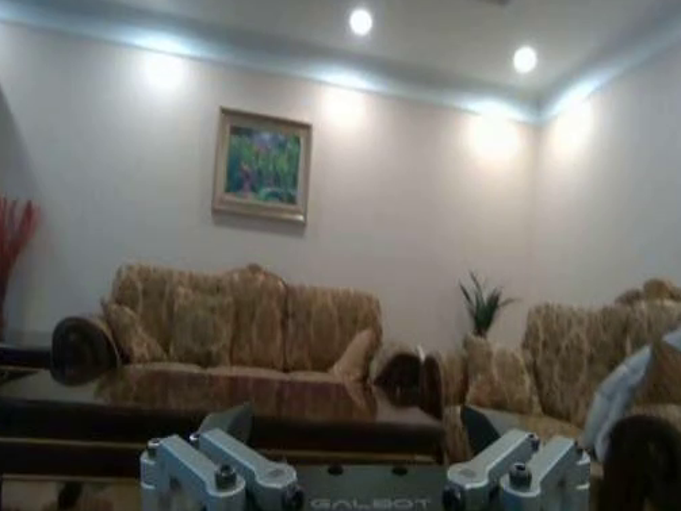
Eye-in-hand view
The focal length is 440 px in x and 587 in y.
> Guess how far the table @ (168, 418) is from the lens. Reply in plain English.
The depth is 1.52 metres.
> From where the camera sits, does the spot at (370, 33) lie nearer than the spot at (660, 139)? Yes or no?
No
> how far away is the spot at (114, 54) from the camera in this shot
Reply in plain English.
3.55 metres or so.
> how far away is the table @ (168, 418) from the spot at (324, 349)
Reply in plain English.
Estimated: 1.90 metres.
> So how far away from us is the spot at (324, 349) in this picture? Reply in plain English.
Close to 3.35 metres.
